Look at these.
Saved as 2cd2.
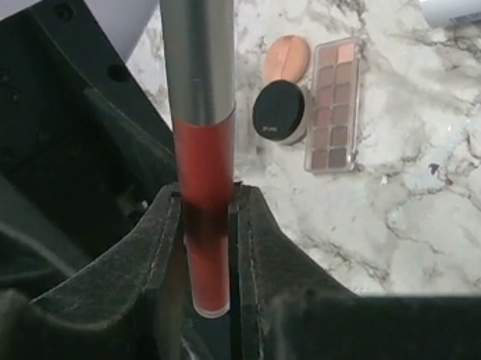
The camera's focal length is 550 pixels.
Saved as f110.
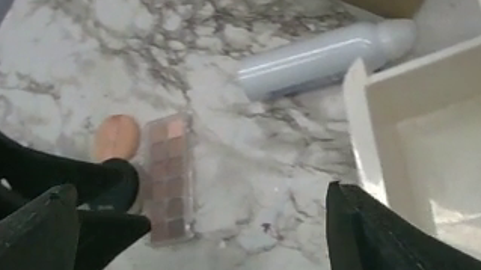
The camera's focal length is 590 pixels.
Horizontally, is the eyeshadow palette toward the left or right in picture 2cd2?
right
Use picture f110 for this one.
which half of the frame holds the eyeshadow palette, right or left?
left
